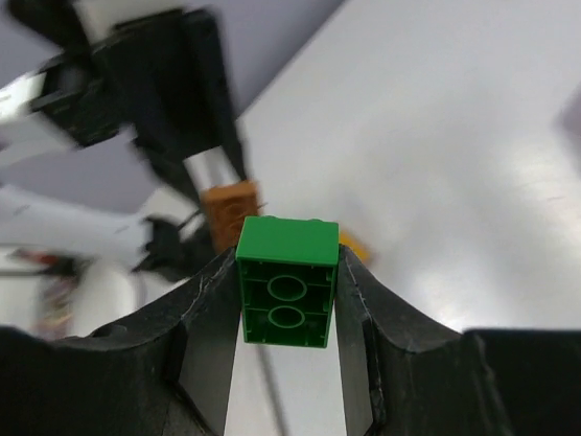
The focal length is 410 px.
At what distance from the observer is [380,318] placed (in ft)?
0.269

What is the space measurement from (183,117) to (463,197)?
1.049ft

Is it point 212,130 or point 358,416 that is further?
point 212,130

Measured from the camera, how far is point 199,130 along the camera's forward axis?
0.880 feet

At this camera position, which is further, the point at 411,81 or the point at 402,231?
the point at 411,81

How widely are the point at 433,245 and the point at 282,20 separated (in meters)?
0.497

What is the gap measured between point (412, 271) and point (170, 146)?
313 mm

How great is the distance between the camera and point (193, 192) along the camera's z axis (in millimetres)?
277

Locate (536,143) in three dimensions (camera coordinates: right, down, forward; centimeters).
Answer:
(25.0, -7.5, 40.5)

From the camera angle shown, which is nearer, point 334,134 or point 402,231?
point 402,231

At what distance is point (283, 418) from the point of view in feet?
1.743

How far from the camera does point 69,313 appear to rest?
1.180m

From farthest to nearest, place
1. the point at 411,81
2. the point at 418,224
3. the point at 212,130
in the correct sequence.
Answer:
the point at 411,81
the point at 418,224
the point at 212,130

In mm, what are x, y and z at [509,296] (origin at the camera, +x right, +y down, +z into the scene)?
(208, 75, 385)

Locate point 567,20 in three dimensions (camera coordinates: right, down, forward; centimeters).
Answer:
(29.5, -21.0, 41.5)

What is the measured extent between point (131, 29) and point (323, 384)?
0.434 m

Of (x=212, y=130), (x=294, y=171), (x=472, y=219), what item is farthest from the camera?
(x=294, y=171)

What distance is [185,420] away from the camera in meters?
0.079

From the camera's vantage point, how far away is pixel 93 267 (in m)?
1.134

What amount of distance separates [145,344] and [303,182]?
57.9 cm

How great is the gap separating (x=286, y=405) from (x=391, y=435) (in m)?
0.519

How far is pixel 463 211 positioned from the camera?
0.440 m

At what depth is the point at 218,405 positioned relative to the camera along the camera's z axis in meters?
0.105
